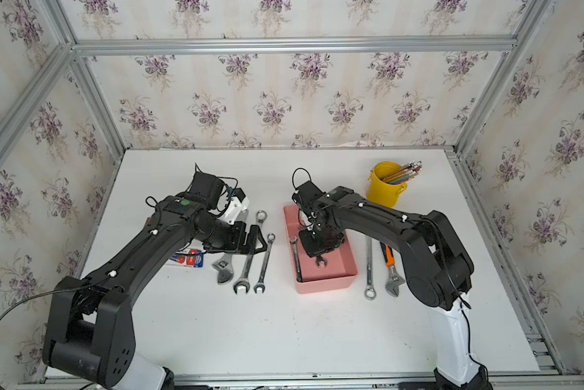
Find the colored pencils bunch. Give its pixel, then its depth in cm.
(406, 173), 96.3 cm
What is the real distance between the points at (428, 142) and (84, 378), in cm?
120.0
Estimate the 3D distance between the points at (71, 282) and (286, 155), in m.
0.85
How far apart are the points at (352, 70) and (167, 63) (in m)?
0.54
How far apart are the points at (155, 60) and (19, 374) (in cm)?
83.6
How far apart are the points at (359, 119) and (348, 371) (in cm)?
75.5
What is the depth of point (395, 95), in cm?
112.3
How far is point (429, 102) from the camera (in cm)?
115.1
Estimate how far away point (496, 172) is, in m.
1.10
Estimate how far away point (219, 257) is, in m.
0.97
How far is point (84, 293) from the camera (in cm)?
46.1
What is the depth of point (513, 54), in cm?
97.9
